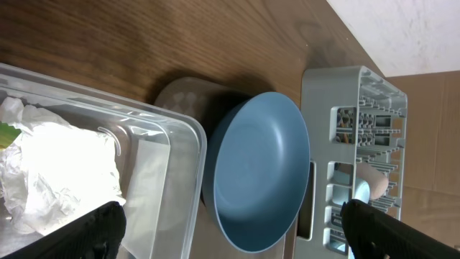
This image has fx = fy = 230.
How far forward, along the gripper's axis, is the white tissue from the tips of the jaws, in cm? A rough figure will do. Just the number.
6
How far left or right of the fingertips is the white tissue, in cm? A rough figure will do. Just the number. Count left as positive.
+12
